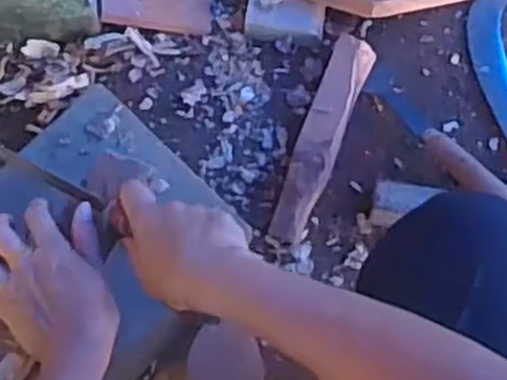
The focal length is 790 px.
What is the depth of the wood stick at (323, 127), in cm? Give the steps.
Endpoints: (360, 38), (279, 242)
True size ≈ 26.1 cm
Apparent size = √((360 − 279)² + (242 − 38)²) = 219 px
Depth = focal length × true size / apparent size = 790 × 26.1 / 219 = 94.2 cm
